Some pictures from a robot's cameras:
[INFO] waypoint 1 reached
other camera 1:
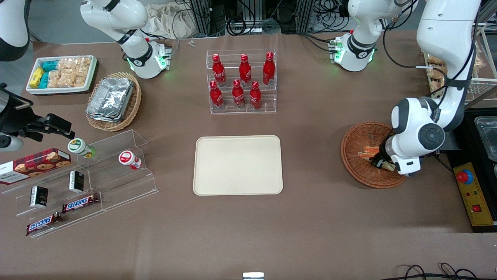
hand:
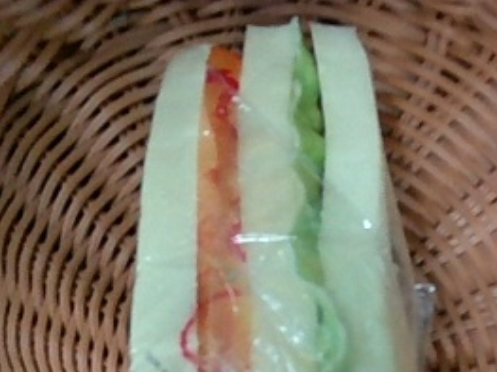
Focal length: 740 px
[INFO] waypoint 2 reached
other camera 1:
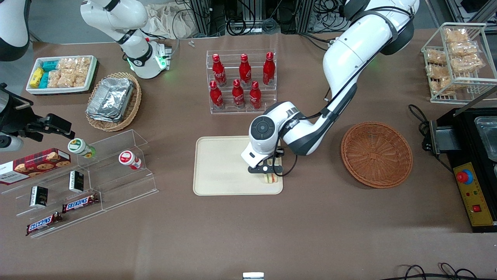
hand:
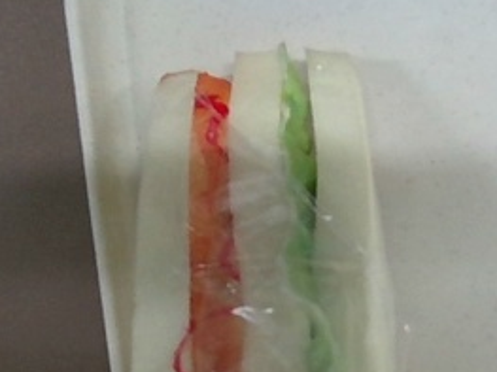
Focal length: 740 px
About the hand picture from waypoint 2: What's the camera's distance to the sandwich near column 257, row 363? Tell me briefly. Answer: Approximately 0.113 metres.
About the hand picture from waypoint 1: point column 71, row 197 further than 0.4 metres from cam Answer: No.
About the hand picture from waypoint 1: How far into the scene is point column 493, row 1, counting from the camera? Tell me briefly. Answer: 0.170 metres, roughly.
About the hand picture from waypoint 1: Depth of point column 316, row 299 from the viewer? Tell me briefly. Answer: Roughly 0.123 metres from the viewpoint.
